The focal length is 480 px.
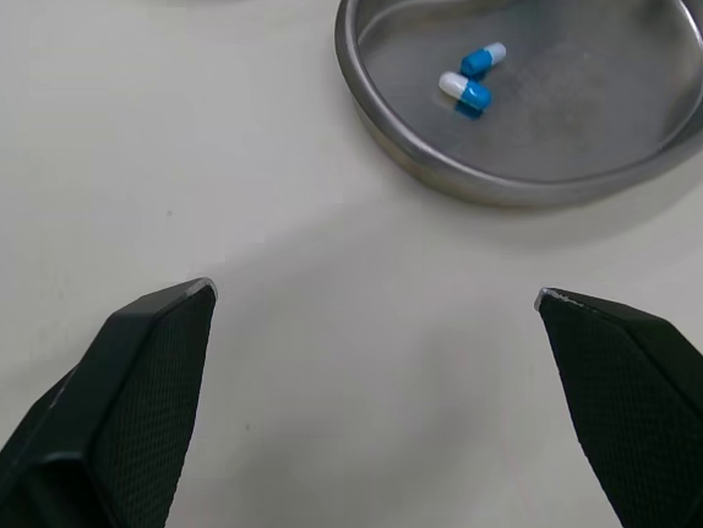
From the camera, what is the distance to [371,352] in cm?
14.1

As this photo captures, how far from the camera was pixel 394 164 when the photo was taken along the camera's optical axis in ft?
0.557

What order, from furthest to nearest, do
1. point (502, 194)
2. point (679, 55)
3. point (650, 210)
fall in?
point (679, 55)
point (650, 210)
point (502, 194)

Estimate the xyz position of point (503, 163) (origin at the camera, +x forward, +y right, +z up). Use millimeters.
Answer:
(176, 56, 37)

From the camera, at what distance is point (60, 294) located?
143 millimetres

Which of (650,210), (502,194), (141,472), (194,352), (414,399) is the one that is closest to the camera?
(141,472)

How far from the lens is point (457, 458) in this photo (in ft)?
0.390

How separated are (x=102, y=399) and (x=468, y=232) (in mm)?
130

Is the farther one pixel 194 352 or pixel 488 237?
pixel 488 237

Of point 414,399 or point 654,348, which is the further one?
point 414,399

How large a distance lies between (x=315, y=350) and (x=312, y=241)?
37 millimetres

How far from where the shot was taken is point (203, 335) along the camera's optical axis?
0.305ft

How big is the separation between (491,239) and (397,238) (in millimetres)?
33

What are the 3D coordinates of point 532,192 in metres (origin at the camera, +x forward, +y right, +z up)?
(0.152, 0.057, 0.023)

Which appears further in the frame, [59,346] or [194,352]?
[59,346]

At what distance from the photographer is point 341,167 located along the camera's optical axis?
166mm

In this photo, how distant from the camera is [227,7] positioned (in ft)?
0.593

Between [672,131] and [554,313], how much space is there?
14.0 cm

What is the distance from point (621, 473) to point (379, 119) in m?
0.116

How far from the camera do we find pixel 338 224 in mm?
159

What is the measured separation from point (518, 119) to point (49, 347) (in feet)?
0.588

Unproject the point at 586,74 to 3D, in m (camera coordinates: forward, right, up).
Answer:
(0.196, 0.096, 0.078)

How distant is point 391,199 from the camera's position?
0.164 meters
